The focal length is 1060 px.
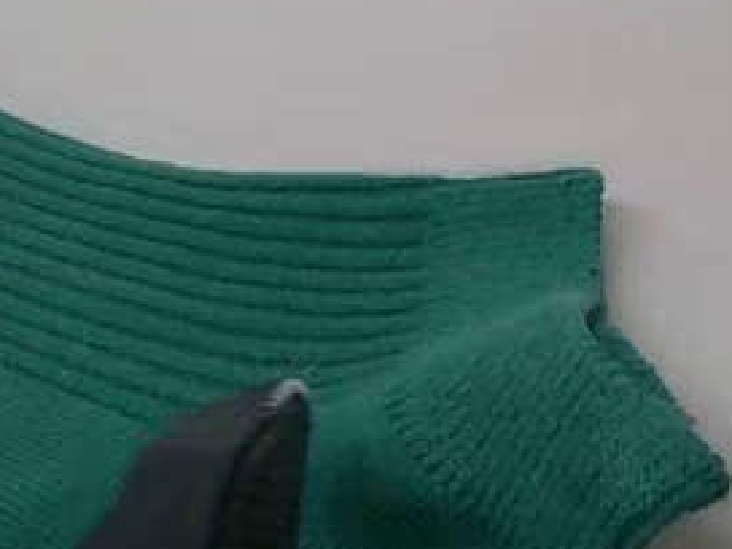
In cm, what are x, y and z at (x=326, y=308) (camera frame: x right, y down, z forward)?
(-0.5, 0.4, 12.9)

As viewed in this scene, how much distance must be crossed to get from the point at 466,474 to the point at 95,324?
0.181 feet

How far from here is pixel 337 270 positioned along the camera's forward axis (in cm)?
13.1

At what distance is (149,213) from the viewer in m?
0.142

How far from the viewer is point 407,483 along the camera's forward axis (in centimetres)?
10.5

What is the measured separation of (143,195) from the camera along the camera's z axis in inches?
5.68

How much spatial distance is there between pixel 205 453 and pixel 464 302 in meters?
0.051

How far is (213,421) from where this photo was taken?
0.086 metres

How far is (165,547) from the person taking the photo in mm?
69

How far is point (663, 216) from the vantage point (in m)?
0.124

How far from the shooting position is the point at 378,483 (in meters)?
0.107

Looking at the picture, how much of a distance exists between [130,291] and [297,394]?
4.4 cm

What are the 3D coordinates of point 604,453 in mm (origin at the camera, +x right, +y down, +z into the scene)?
(23, 17, 99)

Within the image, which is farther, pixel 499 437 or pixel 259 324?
pixel 259 324

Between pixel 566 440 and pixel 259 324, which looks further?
pixel 259 324

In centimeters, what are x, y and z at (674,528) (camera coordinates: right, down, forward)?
(3.0, 2.5, 9.9)

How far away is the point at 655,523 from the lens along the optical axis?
95mm

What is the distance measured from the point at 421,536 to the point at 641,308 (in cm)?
3.5
